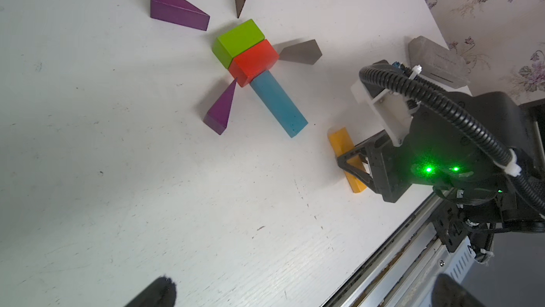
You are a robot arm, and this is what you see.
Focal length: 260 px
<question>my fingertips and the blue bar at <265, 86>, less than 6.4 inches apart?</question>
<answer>Nope.</answer>
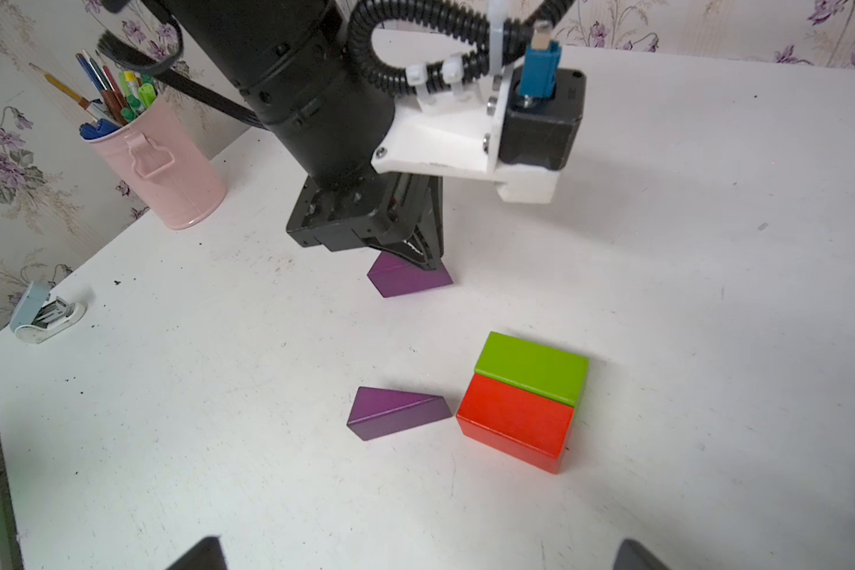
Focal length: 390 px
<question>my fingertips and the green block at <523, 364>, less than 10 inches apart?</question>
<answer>Yep.</answer>
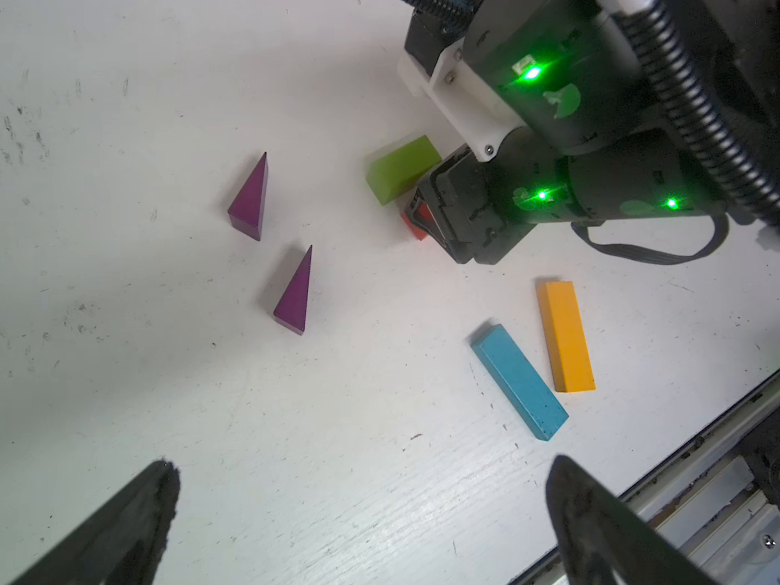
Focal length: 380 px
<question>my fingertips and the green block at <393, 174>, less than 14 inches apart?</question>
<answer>Yep.</answer>
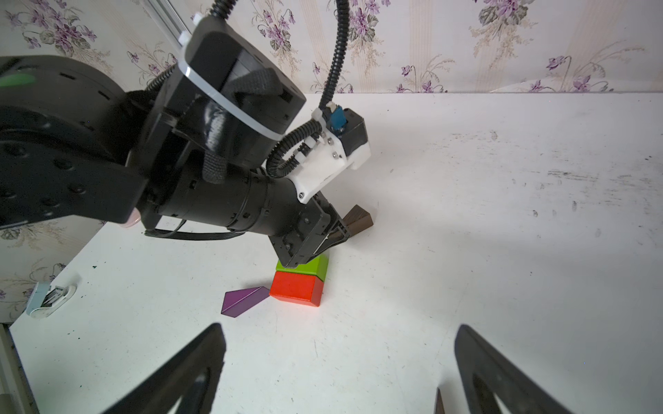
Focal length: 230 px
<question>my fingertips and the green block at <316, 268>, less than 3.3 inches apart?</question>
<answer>Nope.</answer>
